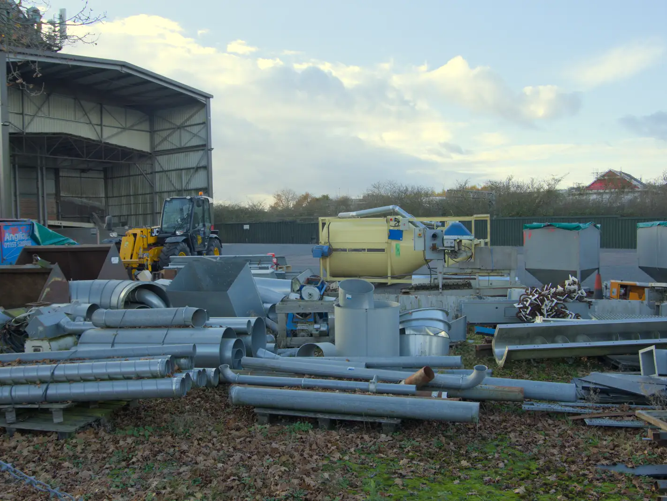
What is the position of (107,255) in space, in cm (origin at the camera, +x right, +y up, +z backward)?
(-476, -11, -1169)

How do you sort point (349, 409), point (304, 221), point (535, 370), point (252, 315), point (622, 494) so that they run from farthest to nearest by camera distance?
point (304, 221) > point (252, 315) > point (535, 370) > point (349, 409) > point (622, 494)

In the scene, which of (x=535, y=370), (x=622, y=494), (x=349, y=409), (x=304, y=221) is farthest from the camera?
(x=304, y=221)

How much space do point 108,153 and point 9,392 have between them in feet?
98.0

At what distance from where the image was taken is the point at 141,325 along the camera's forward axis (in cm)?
643

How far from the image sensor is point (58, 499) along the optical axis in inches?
156

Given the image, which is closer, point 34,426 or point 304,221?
point 34,426

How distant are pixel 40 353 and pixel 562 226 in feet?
31.5

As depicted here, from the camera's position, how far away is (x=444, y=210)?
3406 centimetres

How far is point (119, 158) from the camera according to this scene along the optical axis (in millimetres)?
32936

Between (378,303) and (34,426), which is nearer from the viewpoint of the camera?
(34,426)

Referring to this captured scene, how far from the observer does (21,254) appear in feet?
39.3

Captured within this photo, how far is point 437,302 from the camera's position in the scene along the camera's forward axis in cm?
1054

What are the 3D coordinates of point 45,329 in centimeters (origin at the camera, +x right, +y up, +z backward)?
(-339, -93, -653)

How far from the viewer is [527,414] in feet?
18.6

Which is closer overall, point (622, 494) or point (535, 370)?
point (622, 494)

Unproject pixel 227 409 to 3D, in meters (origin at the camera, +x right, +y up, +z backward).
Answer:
(-1.13, -1.69, -5.92)

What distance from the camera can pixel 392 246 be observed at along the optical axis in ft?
48.2

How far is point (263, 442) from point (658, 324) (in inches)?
217

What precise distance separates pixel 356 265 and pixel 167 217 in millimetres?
6806

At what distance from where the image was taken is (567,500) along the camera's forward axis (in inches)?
157

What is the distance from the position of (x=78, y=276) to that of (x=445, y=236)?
8.09 metres

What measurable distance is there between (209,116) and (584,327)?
24.6 m
